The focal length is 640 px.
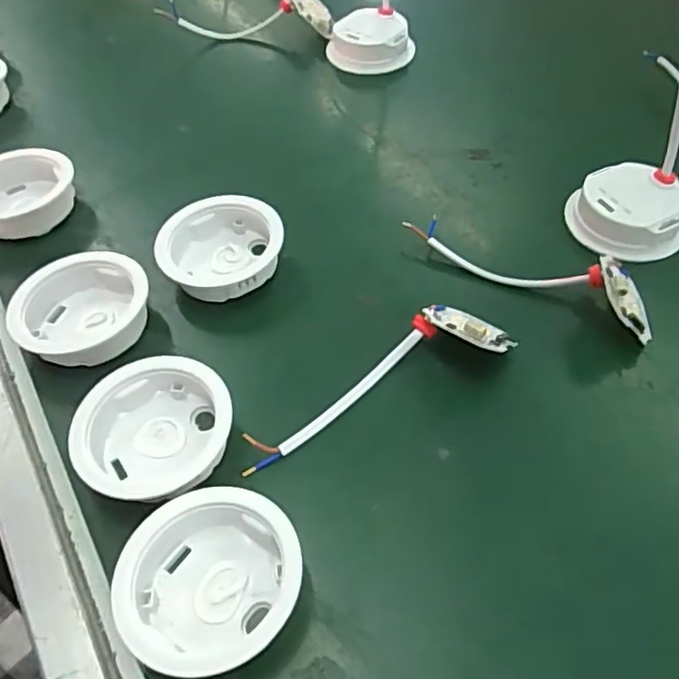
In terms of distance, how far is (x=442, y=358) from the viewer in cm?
34.6

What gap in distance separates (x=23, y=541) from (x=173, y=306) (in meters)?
0.15

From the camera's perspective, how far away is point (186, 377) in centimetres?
32.3

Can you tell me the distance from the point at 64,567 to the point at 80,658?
40mm

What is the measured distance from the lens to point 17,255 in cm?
42.2

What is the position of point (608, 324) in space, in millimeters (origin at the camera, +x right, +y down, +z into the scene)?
(151, -9, 356)

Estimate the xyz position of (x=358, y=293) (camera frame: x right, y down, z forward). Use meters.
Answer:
(0.012, -0.027, 0.380)

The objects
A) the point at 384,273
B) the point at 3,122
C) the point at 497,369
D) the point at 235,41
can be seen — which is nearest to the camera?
the point at 497,369

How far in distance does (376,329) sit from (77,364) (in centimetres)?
16.0

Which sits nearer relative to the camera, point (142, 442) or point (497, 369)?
point (142, 442)

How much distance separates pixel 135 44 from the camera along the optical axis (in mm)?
583

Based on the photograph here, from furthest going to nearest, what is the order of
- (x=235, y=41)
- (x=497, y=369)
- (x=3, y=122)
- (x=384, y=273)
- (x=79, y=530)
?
(x=235, y=41), (x=3, y=122), (x=384, y=273), (x=497, y=369), (x=79, y=530)

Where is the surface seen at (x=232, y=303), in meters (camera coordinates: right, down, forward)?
(-0.062, -0.021, 0.379)

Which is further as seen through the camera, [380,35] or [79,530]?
[380,35]

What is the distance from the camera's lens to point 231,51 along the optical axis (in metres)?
0.56

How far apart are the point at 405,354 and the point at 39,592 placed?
0.655 feet

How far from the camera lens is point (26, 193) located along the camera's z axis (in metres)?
0.45

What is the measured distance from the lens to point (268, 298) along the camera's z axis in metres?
0.38

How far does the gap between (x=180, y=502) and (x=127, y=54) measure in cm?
45.2

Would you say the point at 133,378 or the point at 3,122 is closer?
the point at 133,378

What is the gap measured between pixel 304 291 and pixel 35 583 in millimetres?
204

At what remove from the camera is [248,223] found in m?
0.40

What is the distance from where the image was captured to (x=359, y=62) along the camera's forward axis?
0.54 meters
